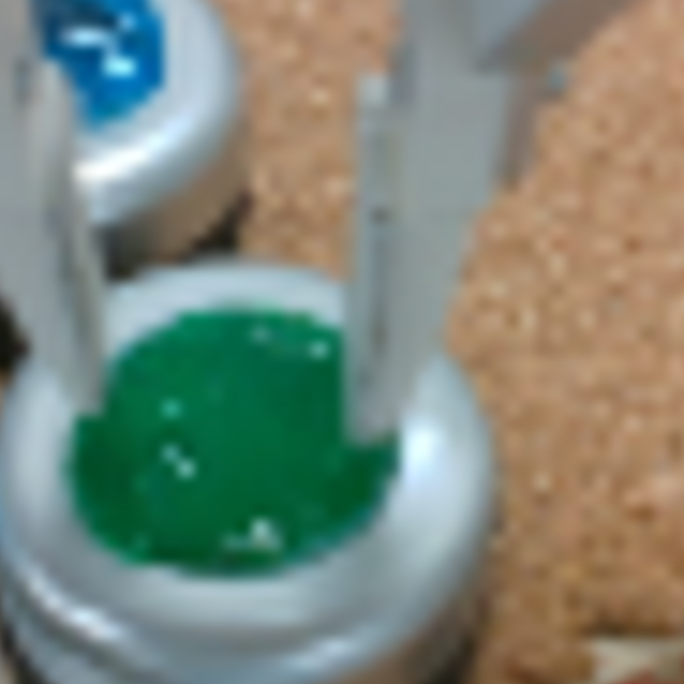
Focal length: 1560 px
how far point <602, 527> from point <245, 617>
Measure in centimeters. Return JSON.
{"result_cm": 7.0}

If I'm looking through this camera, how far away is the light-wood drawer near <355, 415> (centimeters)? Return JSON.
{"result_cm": null}

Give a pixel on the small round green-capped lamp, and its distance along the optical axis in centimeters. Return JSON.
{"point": [215, 468], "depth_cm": 18.9}

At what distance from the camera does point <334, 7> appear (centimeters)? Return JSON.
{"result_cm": 30.5}

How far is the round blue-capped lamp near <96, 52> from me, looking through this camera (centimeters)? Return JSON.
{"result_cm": 23.4}

